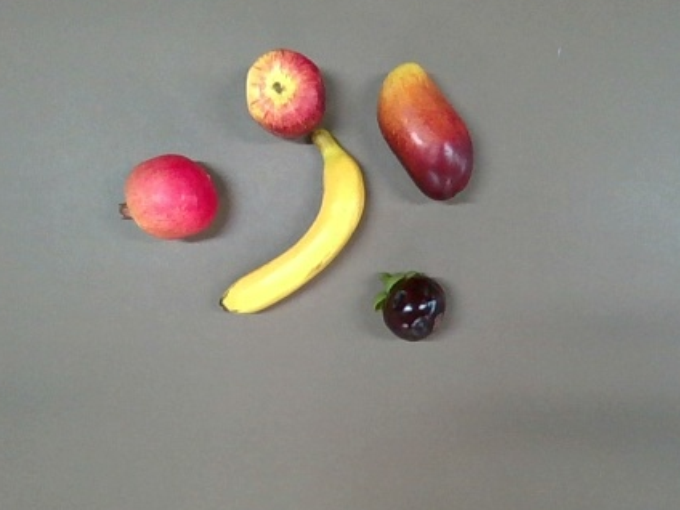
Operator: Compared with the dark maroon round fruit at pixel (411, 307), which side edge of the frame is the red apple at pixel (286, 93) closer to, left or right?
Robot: Left.
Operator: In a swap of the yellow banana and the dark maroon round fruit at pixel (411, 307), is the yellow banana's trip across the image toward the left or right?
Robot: Right.
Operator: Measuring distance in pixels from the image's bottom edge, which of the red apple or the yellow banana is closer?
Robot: The yellow banana.
